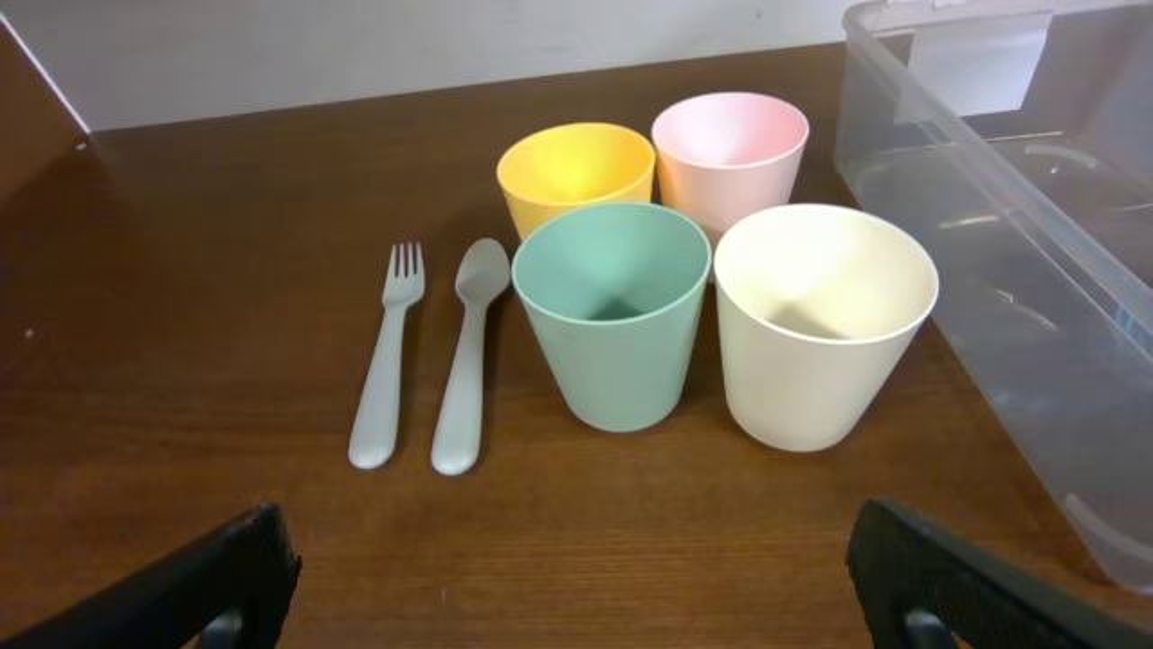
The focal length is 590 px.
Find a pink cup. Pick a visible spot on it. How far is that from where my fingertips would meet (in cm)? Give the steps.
Where the fingertips would meet: at (573, 533), depth ~ 9.5 cm
Pink cup: at (730, 136), depth ~ 32.1 cm
Forward = object depth - fingertip depth = 32.1 - 9.5 = 22.6 cm
Right of the fingertips ~ 8.4 cm
Down from the fingertips ~ -13.8 cm
Straight-line distance = sqrt(forward**2 + right**2 + down**2) = sqrt(22.6**2 + 8.4**2 + (-13.8)**2) = 27.8 cm
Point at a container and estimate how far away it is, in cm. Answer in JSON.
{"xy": [995, 125], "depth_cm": 38.6}
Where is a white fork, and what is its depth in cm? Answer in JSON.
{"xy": [373, 429], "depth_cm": 28.5}
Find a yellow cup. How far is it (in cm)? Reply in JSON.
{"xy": [579, 164], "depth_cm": 31.9}
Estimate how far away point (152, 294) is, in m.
0.40
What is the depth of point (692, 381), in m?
0.29
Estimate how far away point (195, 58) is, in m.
0.57
